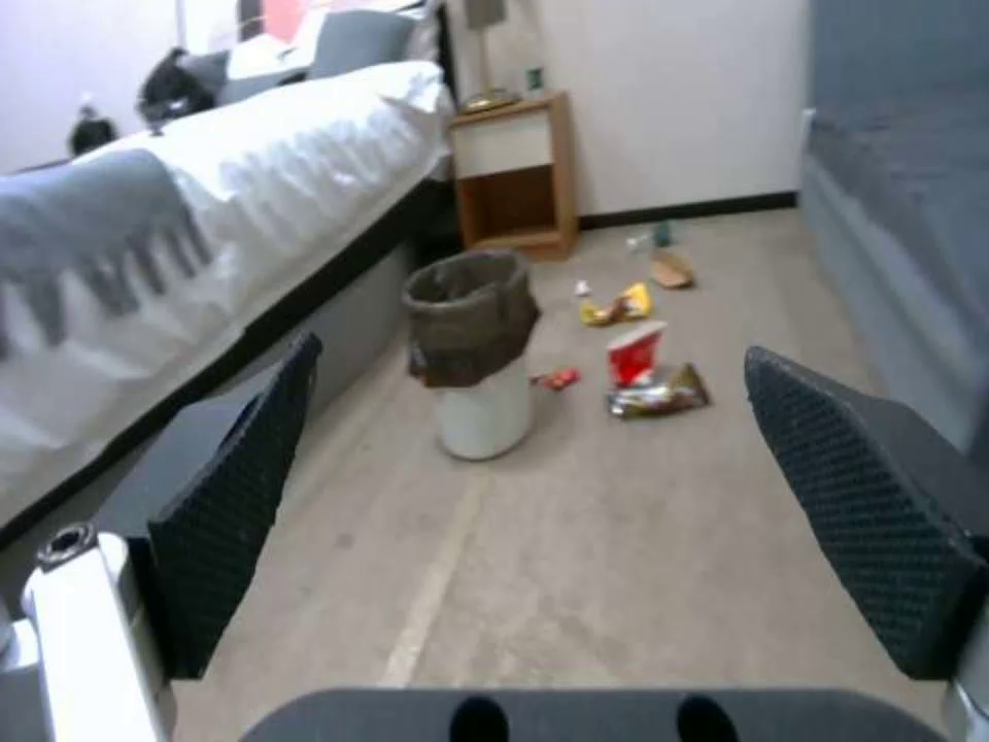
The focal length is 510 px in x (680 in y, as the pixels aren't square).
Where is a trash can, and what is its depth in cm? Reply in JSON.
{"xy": [472, 307], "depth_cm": 88.2}
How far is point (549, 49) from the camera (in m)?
1.95
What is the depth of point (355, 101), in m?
1.48
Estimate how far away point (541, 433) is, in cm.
105.1
